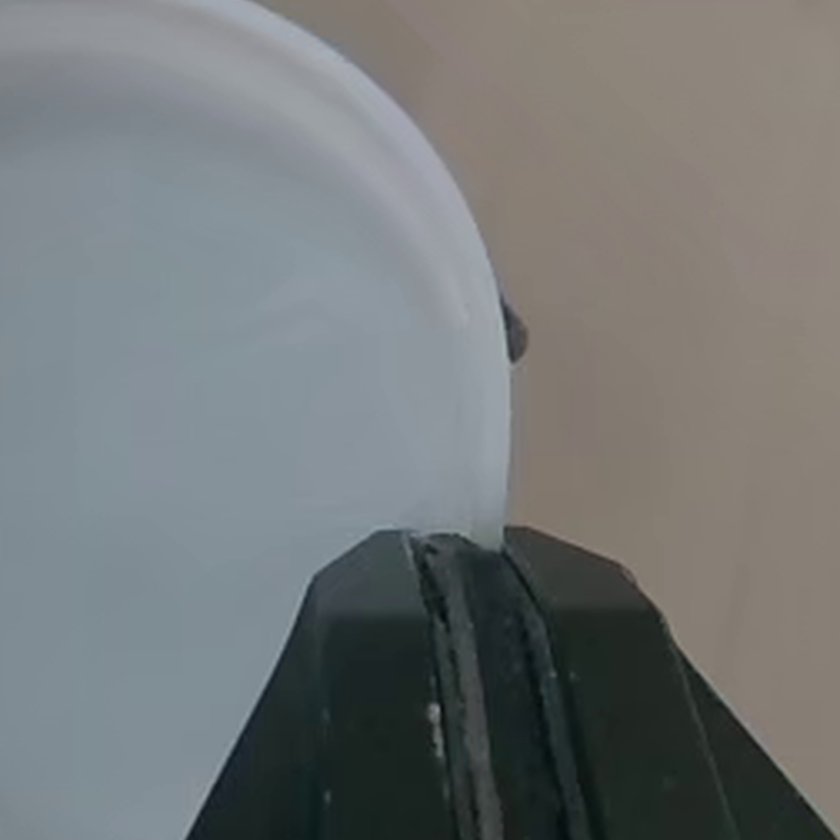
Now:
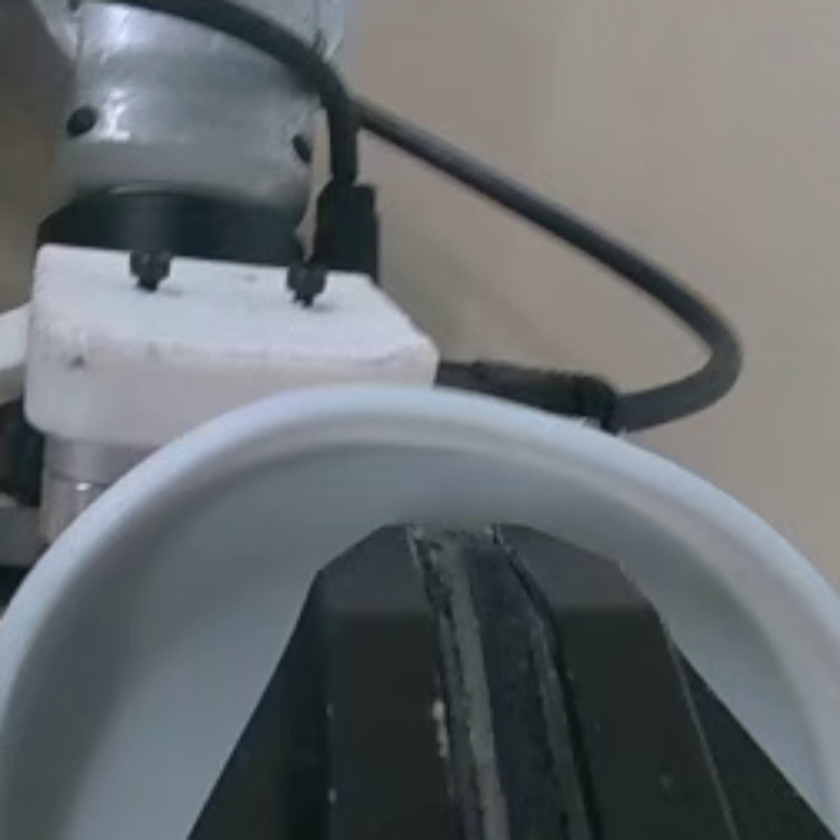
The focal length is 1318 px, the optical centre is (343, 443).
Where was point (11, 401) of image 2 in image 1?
moved
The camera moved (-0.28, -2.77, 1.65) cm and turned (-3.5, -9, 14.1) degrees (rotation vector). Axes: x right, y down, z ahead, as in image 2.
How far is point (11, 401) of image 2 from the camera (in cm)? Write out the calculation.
In image 1: it moved, so can't triangulate
Depth by eye ≈ 19.5 cm
